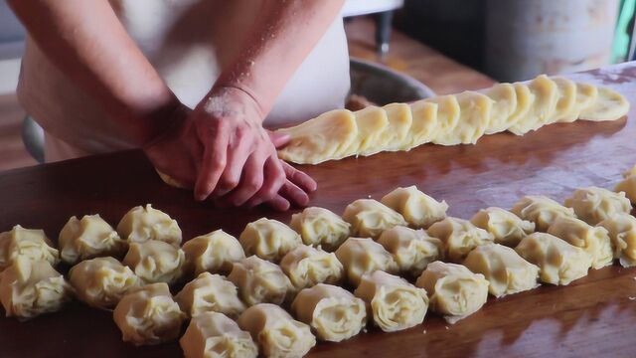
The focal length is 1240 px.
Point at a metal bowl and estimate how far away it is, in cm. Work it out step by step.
Position in the image: (385, 84)
Opposite edges: (350, 74), (434, 94)
Span in the image = √((434 - 350)² + (94 - 74)²) = 86 px
True span ≈ 11.9 cm
Depth = focal length · true span / span in the image = 1240 · 11.9 / 86 = 171.6 cm
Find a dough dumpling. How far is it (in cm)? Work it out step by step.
Position in the image: (502, 269)
Opposite edges: (468, 254), (538, 284)
Span in the image = √((538 - 468)² + (284 - 254)²) = 76 px
True span ≈ 7.7 cm
Depth = focal length · true span / span in the image = 1240 · 7.7 / 76 = 125.6 cm
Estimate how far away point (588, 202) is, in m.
1.363
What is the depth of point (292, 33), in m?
1.414
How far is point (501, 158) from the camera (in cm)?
149.0
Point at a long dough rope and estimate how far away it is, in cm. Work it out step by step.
Position in the image: (450, 119)
Opposite edges: (280, 152), (620, 95)
Span in the image = √((620 - 280)² + (152 - 95)²) = 345 px
True span ≈ 41.9 cm
Depth = focal length · true span / span in the image = 1240 · 41.9 / 345 = 150.6 cm
